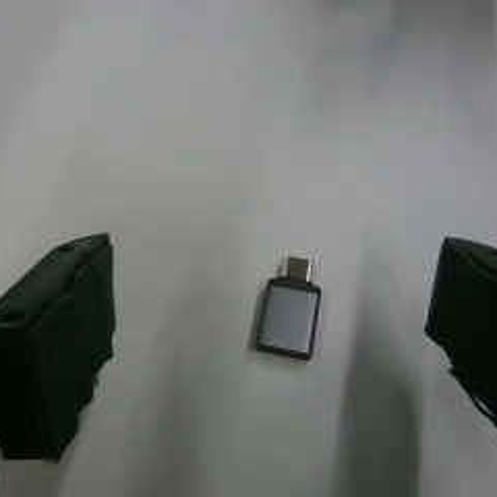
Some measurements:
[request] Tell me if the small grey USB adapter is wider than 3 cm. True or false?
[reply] False
